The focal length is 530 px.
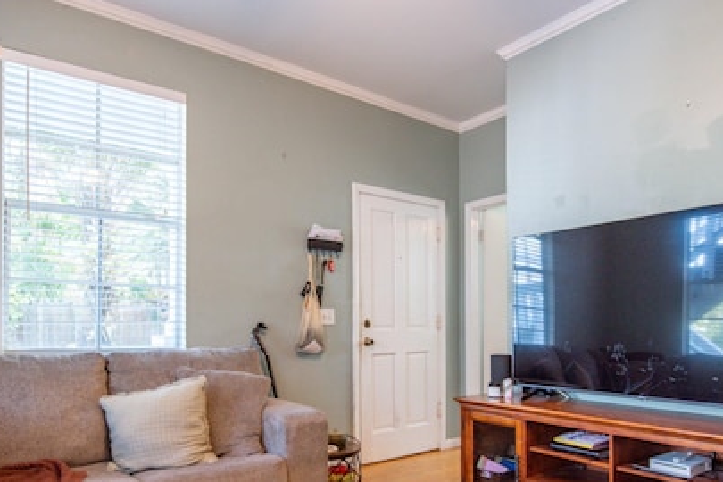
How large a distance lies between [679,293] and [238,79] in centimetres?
291

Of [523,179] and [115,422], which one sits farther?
[523,179]

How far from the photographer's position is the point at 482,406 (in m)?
2.81

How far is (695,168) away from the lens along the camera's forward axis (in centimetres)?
259

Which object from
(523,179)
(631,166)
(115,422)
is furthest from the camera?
(523,179)

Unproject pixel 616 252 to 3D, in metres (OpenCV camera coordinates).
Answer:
(1.26, 0.06, 2.59)

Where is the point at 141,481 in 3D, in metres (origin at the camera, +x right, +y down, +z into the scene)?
(-0.92, 1.01, 2.16)

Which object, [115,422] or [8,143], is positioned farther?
[8,143]

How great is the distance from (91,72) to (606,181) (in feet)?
9.60

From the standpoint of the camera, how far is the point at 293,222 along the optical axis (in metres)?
3.81

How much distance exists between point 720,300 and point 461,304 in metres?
2.58

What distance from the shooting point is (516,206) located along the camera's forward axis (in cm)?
341

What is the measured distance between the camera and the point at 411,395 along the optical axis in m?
4.30

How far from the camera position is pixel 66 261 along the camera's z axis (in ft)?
9.66

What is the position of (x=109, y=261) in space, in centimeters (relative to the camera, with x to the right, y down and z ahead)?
(-144, 13, 309)

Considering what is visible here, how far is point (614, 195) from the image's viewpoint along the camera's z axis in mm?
2897

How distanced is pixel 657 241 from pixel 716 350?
54 centimetres

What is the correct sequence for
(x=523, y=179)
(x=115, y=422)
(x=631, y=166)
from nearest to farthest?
(x=115, y=422), (x=631, y=166), (x=523, y=179)

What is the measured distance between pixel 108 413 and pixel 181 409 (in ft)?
1.12

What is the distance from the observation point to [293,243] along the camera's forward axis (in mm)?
3784

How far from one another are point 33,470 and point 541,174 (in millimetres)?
3049

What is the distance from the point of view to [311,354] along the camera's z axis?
3744mm
